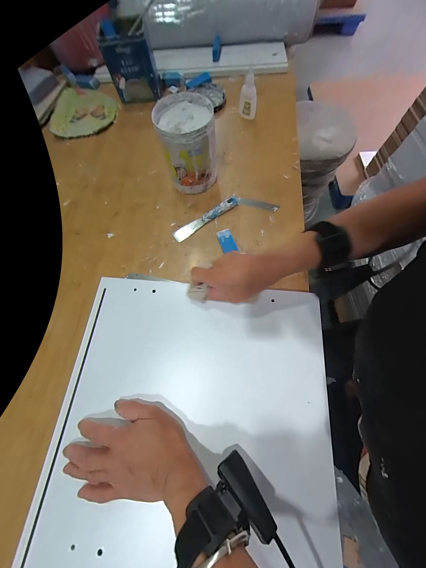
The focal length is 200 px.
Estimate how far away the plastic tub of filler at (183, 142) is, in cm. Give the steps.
Endpoints: (179, 92), (192, 194)
Real span: about 19.0 cm
Span in pixels = sqrt((192 - 179)^2 + (194 - 92)^2) = 103 px
Distance from the camera = focal length * real span / span in pixels = 200 * 19.0 / 103 = 36.9 cm
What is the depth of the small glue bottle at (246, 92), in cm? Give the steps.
Endpoints: (250, 70), (246, 119)
Real span: about 10.8 cm
Span in pixels = sqrt((250 - 246)^2 + (119 - 70)^2) = 49 px
Distance from the camera = focal length * real span / span in pixels = 200 * 10.8 / 49 = 44.1 cm
